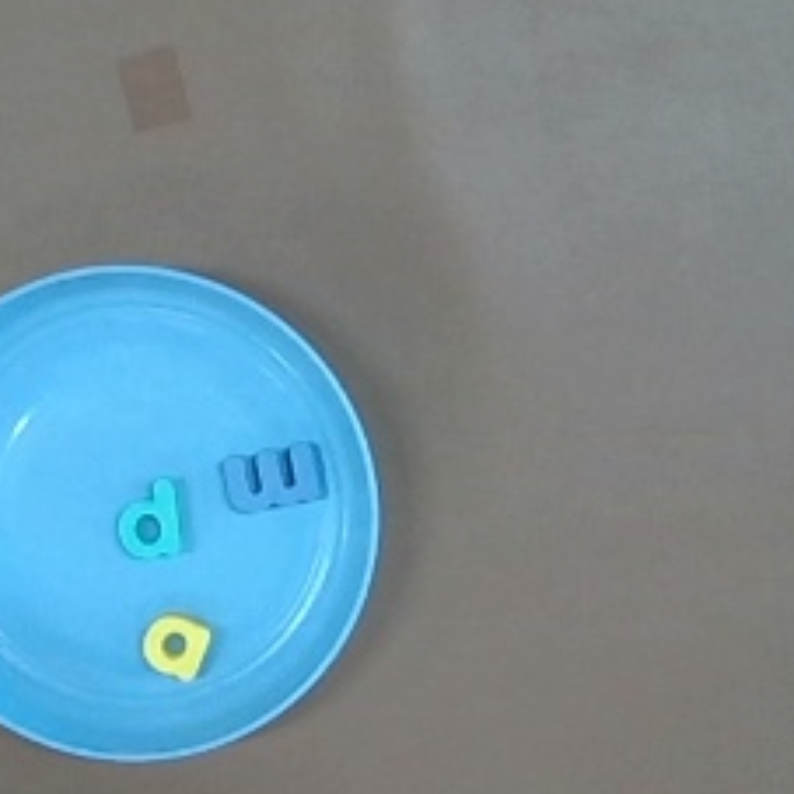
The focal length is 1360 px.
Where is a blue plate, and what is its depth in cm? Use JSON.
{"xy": [131, 470], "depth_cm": 55.1}
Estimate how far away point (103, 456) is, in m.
0.55
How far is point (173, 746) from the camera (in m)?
0.55
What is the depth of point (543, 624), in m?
0.56
